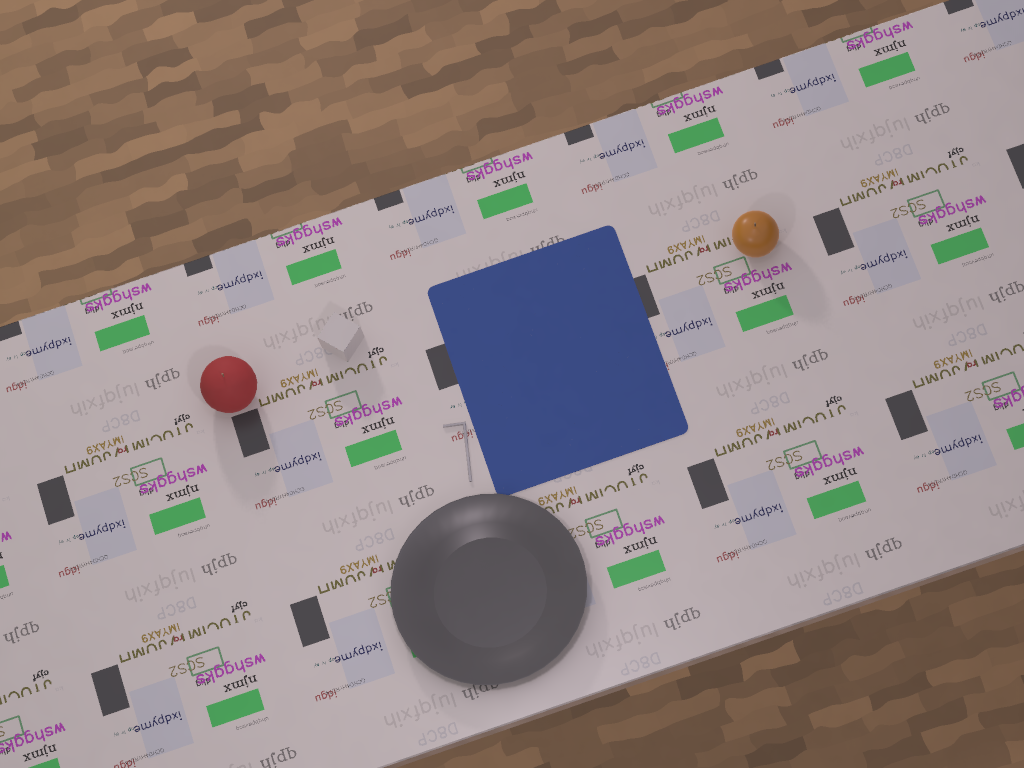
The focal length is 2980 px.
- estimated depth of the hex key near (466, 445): 13.4 ft
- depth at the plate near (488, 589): 13.2 ft
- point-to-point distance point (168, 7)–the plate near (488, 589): 5.7 ft
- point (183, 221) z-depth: 17.1 ft
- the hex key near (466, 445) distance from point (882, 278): 2.0 ft
